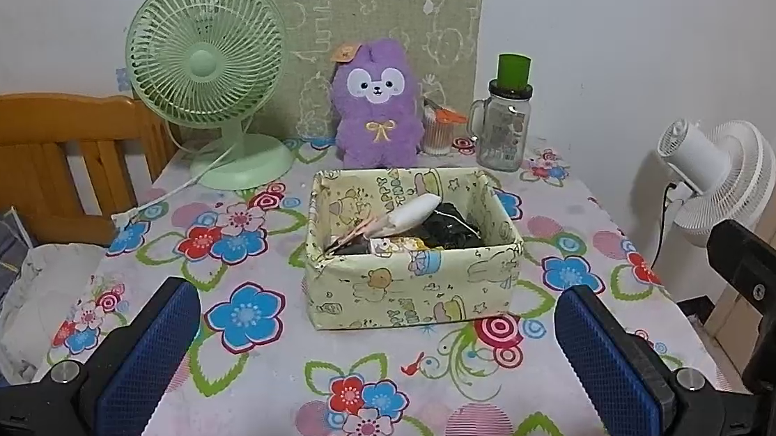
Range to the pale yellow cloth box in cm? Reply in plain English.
The camera is 36.9 cm from the pale yellow cloth box.
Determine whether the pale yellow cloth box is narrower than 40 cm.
yes
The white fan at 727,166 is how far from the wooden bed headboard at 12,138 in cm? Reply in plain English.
About 154.4 cm apart.
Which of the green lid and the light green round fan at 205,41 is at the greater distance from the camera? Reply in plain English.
My answer is the green lid.
